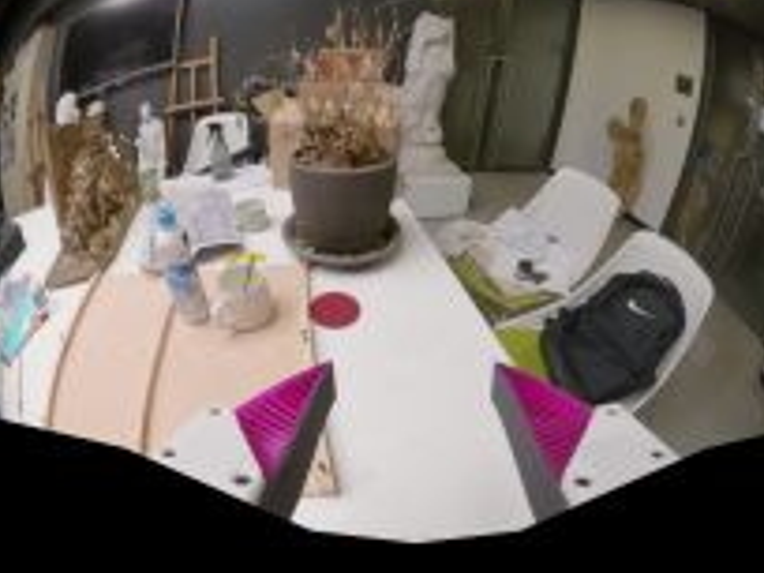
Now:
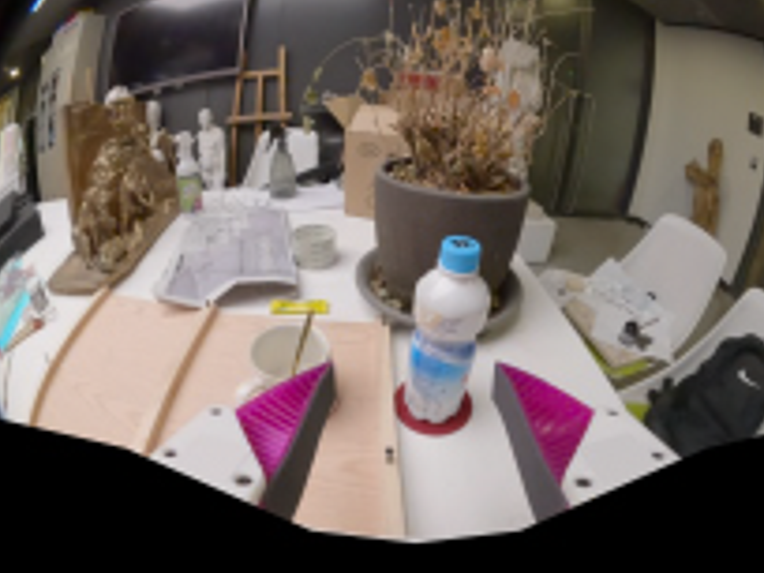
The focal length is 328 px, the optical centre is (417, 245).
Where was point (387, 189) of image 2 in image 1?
[295, 171]
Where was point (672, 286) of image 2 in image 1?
[570, 230]
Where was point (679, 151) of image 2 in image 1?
[601, 109]
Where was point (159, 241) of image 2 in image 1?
[131, 228]
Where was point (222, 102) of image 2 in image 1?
[160, 94]
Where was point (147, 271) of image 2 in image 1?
[129, 252]
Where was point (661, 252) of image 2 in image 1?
[557, 201]
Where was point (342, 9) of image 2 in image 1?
out of view
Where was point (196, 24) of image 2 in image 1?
[136, 23]
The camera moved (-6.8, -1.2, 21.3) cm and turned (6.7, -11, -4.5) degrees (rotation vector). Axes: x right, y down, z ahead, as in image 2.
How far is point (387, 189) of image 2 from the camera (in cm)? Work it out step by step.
Match in image 1: (295, 171)
Lens distortion: too large to triangulate
Estimated depth: about 41.3 cm
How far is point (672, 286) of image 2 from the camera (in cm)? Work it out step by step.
Match in image 1: (570, 230)
Lens distortion: too large to triangulate
Estimated depth: about 93.0 cm
